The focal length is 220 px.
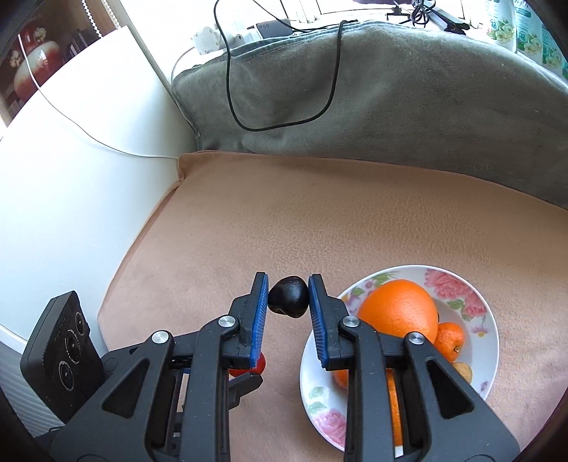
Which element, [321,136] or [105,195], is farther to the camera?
[105,195]

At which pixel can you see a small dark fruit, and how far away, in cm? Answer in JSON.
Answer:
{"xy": [288, 297], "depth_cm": 11.3}

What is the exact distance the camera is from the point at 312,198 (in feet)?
0.97

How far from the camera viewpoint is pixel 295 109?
265mm

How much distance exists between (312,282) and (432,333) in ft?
0.31

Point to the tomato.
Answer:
(249, 370)

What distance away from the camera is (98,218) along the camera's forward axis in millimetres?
302

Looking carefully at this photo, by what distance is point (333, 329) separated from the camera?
2.98 inches

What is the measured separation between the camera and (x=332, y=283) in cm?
22.2

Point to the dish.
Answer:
(492, 341)

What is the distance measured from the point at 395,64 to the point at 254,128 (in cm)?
23.4

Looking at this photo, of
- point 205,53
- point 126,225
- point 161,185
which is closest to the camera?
point 205,53

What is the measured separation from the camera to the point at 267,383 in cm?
17.6

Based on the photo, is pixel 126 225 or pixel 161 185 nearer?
pixel 126 225

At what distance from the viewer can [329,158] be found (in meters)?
0.31

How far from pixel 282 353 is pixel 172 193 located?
1.307 feet

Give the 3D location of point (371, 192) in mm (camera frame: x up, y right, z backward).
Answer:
(42, 111, -265)

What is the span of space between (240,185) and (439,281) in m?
0.32

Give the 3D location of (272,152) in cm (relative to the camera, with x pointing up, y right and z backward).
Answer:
(12.0, -2.1, -34.8)

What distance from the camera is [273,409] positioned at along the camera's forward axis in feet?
0.52
